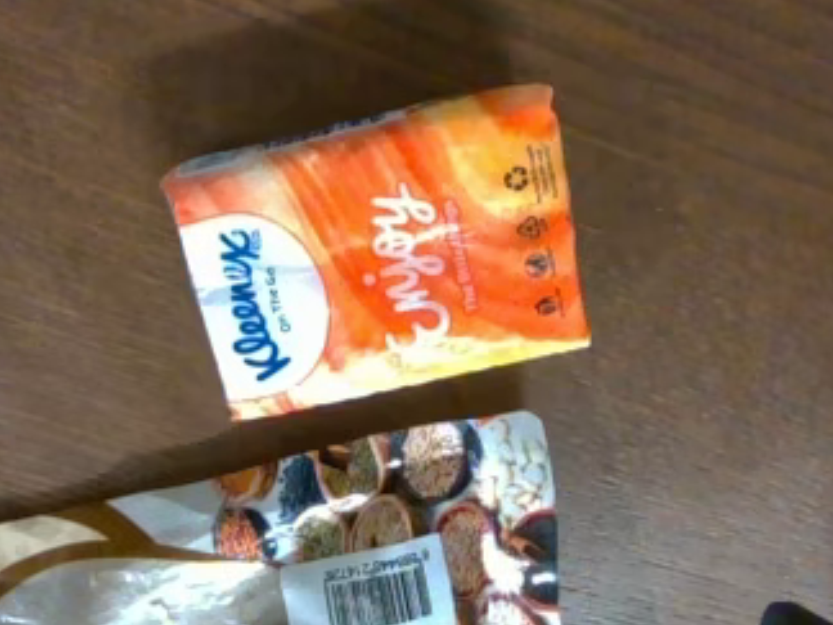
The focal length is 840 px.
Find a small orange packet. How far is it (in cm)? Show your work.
Location: (376, 232)
Edge pixels: (196, 293), (568, 211)
Apparent span = √((568 − 196)² + (293 − 211)²) = 381 px
Physical span ≈ 7.3 cm
Distance from the camera = focal length × physical span ÷ apparent span = 840 × 7.3 ÷ 381 = 16.1 cm
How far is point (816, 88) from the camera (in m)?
0.175
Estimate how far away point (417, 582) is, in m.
0.188
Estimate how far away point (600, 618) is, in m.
0.212
